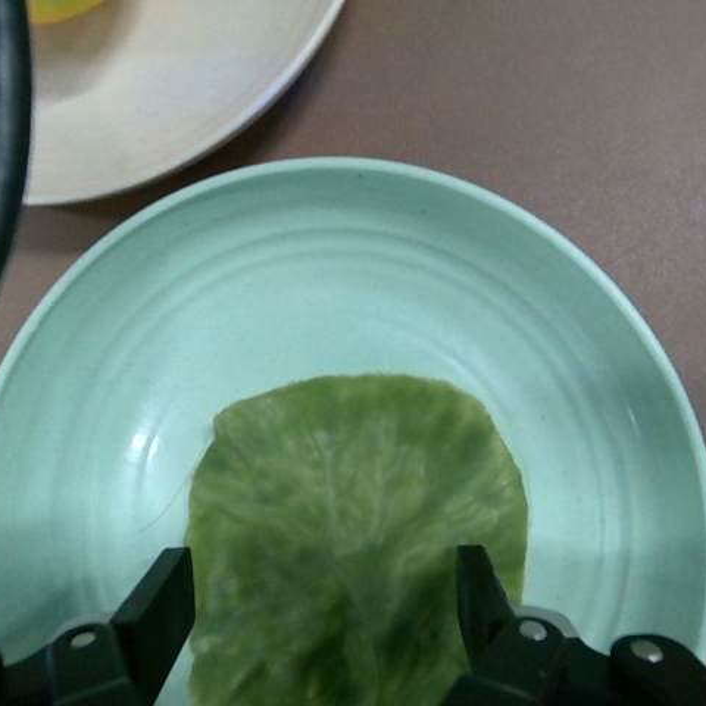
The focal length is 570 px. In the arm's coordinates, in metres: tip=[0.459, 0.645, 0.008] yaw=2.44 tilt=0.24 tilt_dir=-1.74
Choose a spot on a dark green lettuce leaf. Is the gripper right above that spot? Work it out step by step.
Dark green lettuce leaf: pixel (352, 500)
Spot straight below the gripper: (325, 562)
Error right in the picture ≈ 0.009 m
Error up in the picture ≈ 0.020 m
Picture right, in the arm's axes = (cos(yaw), sin(yaw)) = (cos(2.44), sin(2.44)) = (-0.764, 0.645)
Picture up, in the arm's axes = (-sin(yaw), cos(yaw)) = (-0.645, -0.764)
Move = error right × picture right + error up × picture up = 0.009 × (-0.764, 0.645) + 0.020 × (-0.645, -0.764) = (-0.020, -0.009) m
Goal = tip + move = (0.459, 0.645) + (-0.020, -0.009) = (0.439, 0.636) m
Distance to move = √((-0.020)² + (-0.009)²) = 0.022 m
Lined up (within 0.02 m)? 0.022 ≥ 0.02, so no
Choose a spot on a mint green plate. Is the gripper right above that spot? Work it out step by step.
Mint green plate: pixel (330, 265)
Spot straight below the gripper: (325, 562)
Error right in the picture ≈ 0.003 m
Error up in the picture ≈ 0.086 m
Picture right, in the arm's axes = (cos(yaw), sin(yaw)) = (cos(2.44), sin(2.44)) = (-0.764, 0.645)
Picture up, in the arm's axes = (-sin(yaw), cos(yaw)) = (-0.645, -0.764)
Move = error right × picture right + error up × picture up = 0.003 × (-0.764, 0.645) + 0.086 × (-0.645, -0.764) = (-0.058, -0.064) m
Goal = tip + move = (0.459, 0.645) + (-0.058, -0.064) = (0.401, 0.581) m
Distance to move = √((-0.058)² + (-0.064)²) = 0.086 m
Lined up (within 0.02 m)? 0.086 ≥ 0.02, so no
